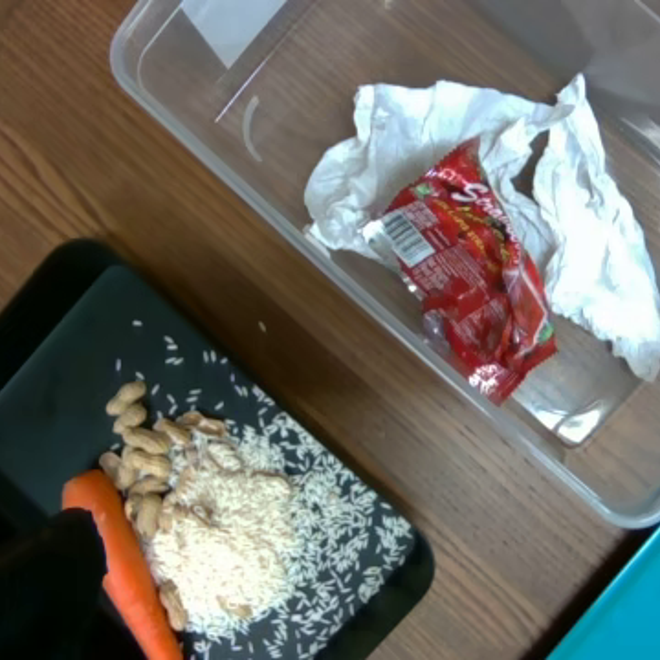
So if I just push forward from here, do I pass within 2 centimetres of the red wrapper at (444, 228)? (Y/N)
N
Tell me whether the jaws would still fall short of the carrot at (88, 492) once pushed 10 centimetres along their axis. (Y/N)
Y
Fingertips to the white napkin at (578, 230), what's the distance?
Around 25.9 centimetres to the white napkin at (578, 230).
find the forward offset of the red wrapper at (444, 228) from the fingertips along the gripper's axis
Roughly 22.0 centimetres ahead of the tips.
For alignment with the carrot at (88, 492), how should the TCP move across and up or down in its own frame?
It's 16.7 centimetres to the left and 15.5 centimetres down.
